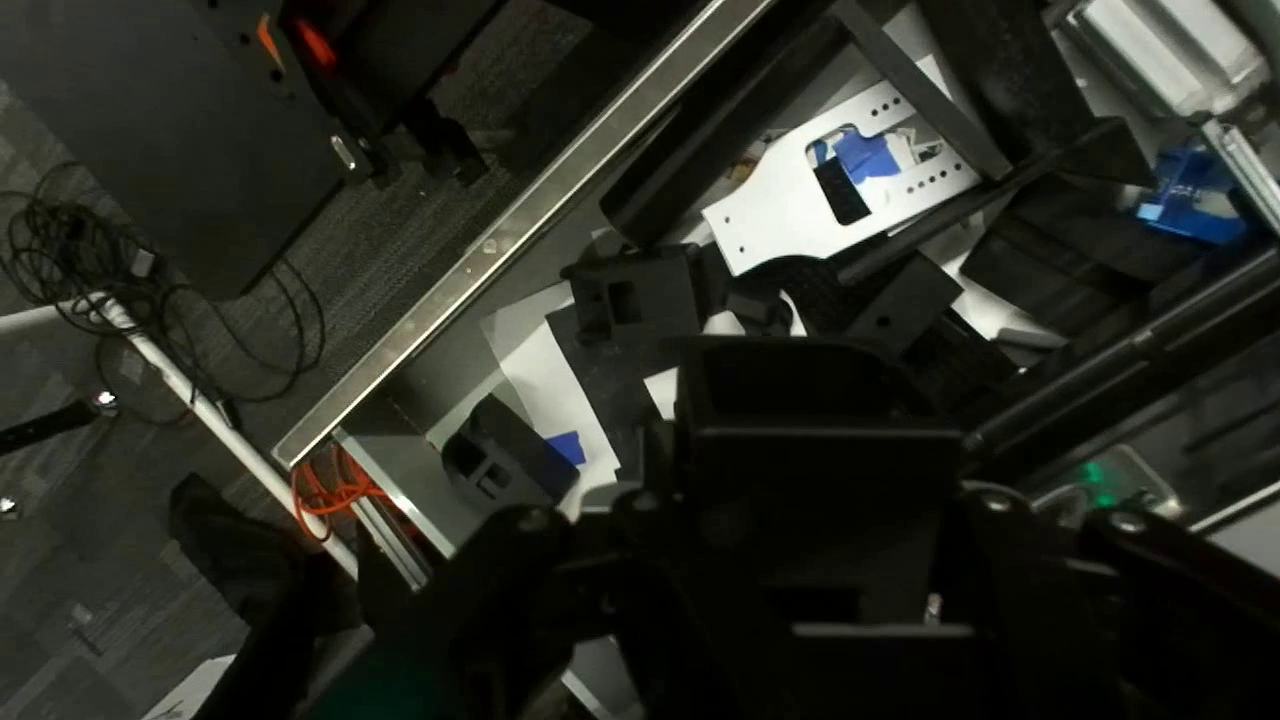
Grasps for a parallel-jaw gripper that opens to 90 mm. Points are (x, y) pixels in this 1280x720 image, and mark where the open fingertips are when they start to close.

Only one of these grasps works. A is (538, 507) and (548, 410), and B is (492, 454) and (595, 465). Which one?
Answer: A

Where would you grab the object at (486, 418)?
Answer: [[501, 505], [517, 393]]

